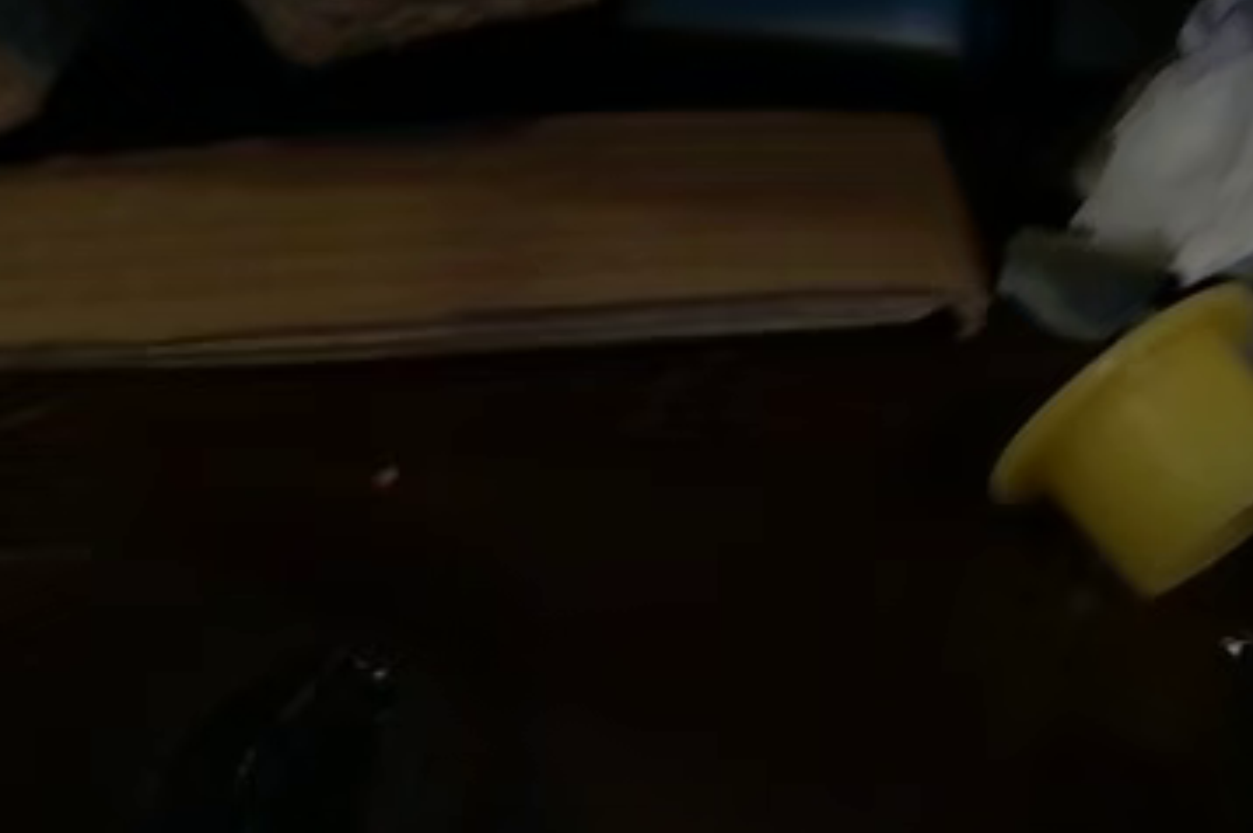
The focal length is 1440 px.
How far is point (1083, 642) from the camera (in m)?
0.138
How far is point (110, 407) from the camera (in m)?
0.190
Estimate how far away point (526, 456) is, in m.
0.171
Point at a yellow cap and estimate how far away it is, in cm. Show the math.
Location: (1167, 449)
Endpoints: (1094, 361), (1244, 541)
Apparent size = √((1244 − 1094)² + (541 − 361)²) = 234 px
Actual size ≈ 2.4 cm
Distance from the camera = focal length × actual size / apparent size = 1440 × 2.4 / 234 = 14.8 cm
